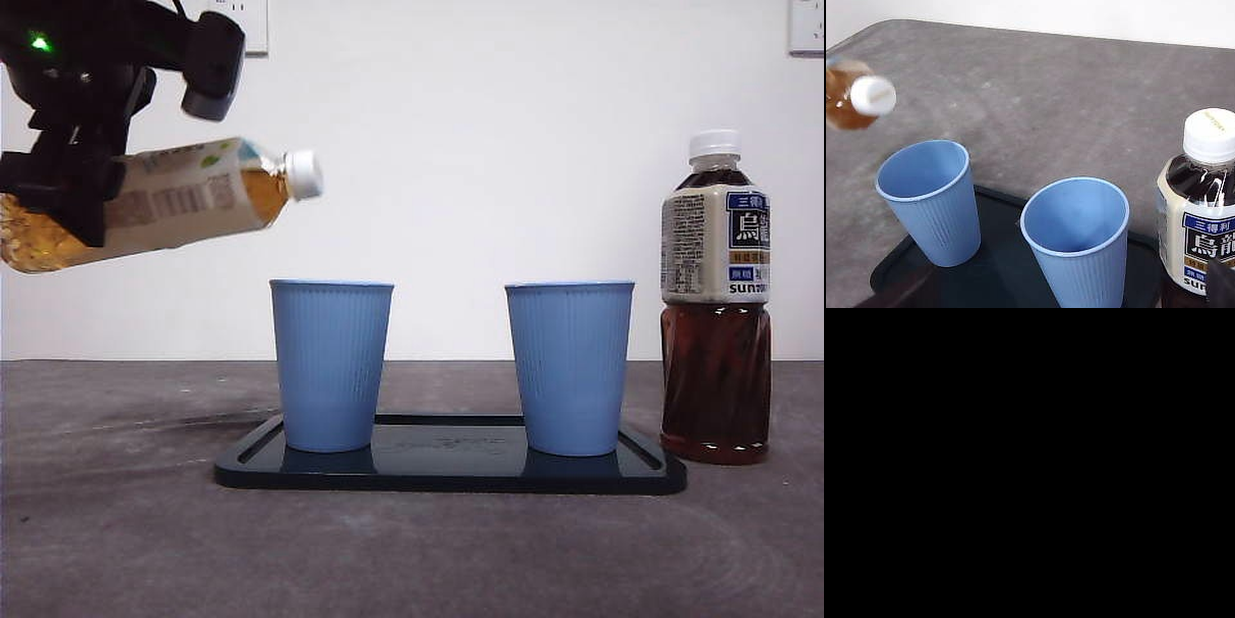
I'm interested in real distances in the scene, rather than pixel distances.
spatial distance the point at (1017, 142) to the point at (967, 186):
200 millimetres.
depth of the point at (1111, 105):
641 millimetres.
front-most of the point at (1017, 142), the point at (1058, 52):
The point at (1017, 142).
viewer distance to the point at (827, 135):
713 millimetres.
